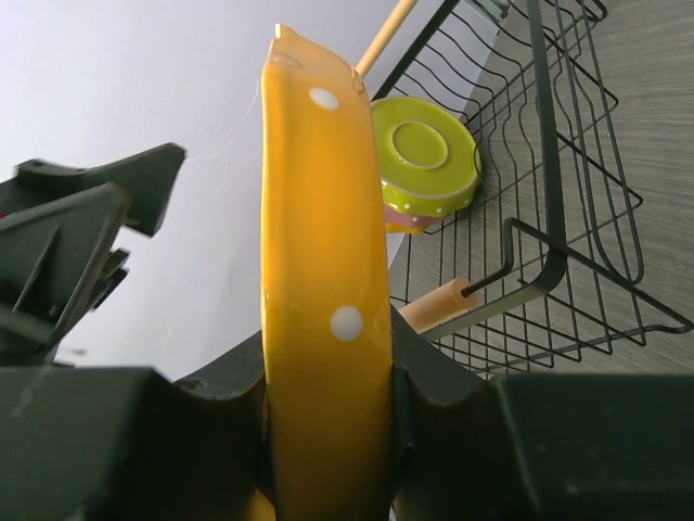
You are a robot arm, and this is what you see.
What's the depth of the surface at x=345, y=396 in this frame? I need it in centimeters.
7.7cm
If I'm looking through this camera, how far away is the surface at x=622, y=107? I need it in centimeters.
42.2cm
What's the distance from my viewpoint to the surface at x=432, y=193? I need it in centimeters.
52.0cm
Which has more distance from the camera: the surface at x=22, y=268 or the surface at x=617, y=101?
the surface at x=617, y=101
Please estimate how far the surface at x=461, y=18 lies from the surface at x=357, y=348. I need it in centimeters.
68.0cm
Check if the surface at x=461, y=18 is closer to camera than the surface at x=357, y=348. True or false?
false
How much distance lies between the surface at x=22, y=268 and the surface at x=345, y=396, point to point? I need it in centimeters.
21.9cm
